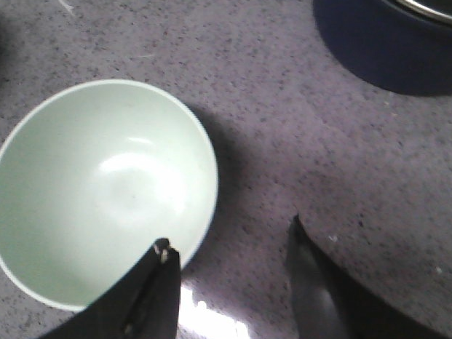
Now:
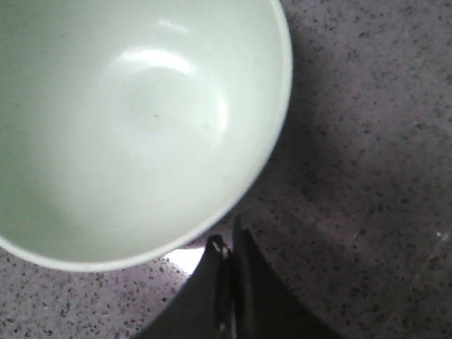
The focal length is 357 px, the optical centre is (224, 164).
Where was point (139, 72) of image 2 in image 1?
[118, 169]
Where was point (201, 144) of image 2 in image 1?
[171, 211]
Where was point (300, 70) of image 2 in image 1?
[227, 149]
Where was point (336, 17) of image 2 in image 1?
[244, 110]
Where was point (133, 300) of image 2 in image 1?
hidden
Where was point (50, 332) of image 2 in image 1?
out of view
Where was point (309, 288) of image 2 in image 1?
[260, 293]
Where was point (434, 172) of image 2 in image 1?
[321, 200]
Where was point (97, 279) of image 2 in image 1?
hidden
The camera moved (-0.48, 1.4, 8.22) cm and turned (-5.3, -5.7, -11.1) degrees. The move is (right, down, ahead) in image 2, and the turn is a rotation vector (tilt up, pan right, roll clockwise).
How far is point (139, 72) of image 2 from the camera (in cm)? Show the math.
Match in image 1: (118, 169)
Lens distortion: small
Corrected for the turn = (118, 169) rotated by (5.3, 5.7, 11.1) degrees = (159, 120)
Shift in y = 120 − 72 = 48 px
Pixels from centre = 120 − 164 = -44 px
Depth = (focal length × move down − pixels from centre × move ahead) / shift = (357 × 1.4 − (-44) × 8.22) / 48 = (499.8 − (-361.68)) / 48 = 861.48 / 48 = 17.9 cm
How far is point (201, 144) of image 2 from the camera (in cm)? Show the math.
Match in image 1: (171, 211)
Lens distortion: small
Corrected for the turn = (171, 211) rotated by (5.3, 5.7, 11.1) degrees = (202, 170)
Shift in y = 170 − 144 = 26 px
Pixels from centre = 170 − 164 = 6 px
Depth = (focal length × move down − pixels from centre × move ahead) / shift = (357 × 1.4 − 6 × 8.22) / 26 = (499.8 − 49.32) / 26 = 450.48 / 26 = 17.3 cm
